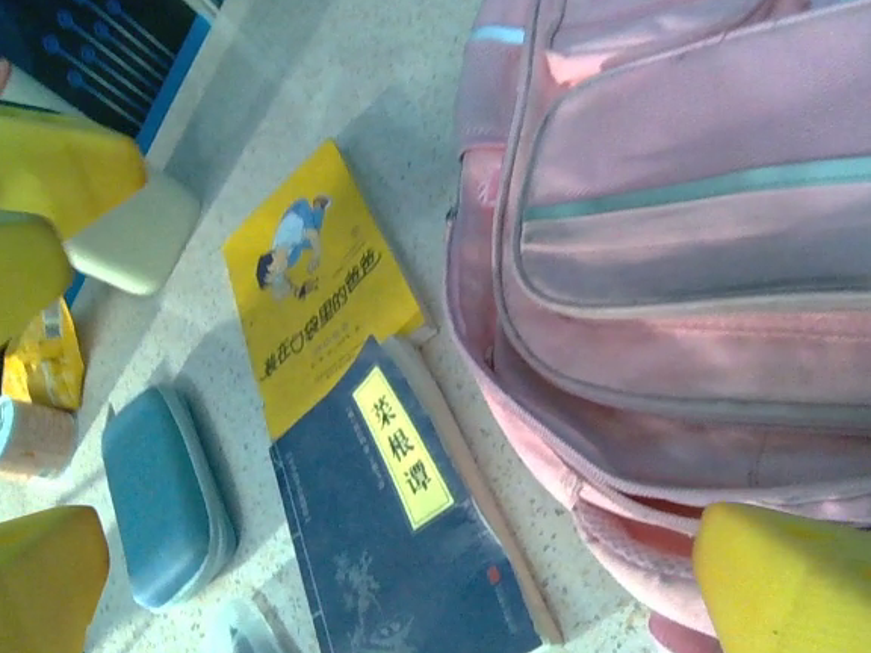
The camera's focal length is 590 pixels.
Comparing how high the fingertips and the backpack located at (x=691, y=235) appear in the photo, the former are lower.
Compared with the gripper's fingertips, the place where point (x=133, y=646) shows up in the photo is lower.
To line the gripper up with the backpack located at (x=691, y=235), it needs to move 11.6 cm to the right.
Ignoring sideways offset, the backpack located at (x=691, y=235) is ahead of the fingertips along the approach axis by 15.2 cm.
